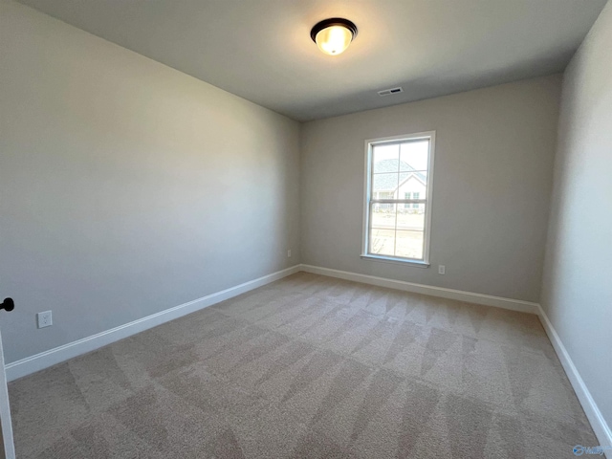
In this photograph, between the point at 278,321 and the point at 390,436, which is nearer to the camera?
the point at 390,436

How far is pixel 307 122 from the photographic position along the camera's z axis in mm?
4492

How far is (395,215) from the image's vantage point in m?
3.87

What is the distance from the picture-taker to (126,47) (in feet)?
7.65

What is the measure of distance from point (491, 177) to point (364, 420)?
2.99 metres

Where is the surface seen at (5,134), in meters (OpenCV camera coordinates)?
(-2.05, -0.65, 1.80)

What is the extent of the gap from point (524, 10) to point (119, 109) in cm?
325

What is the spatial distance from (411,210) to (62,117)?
3.82m

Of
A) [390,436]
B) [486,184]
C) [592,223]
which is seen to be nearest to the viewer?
[390,436]

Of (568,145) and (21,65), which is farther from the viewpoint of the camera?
(568,145)

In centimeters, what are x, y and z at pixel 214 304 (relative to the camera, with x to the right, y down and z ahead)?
(-112, 92, 322)

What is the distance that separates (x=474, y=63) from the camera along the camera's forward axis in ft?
8.34

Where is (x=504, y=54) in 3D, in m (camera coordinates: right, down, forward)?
(1.79, -1.58, 2.37)

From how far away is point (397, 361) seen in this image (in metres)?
2.11

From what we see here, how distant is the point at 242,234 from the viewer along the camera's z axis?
362 cm

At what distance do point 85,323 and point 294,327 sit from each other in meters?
1.81

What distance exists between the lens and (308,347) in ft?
7.54

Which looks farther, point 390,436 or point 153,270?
point 153,270

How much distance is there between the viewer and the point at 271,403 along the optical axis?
5.50 feet

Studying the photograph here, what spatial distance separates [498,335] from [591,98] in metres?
2.09

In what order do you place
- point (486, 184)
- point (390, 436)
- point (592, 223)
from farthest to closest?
1. point (486, 184)
2. point (592, 223)
3. point (390, 436)

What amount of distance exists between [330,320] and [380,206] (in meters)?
1.98

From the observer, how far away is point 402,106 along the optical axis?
361cm
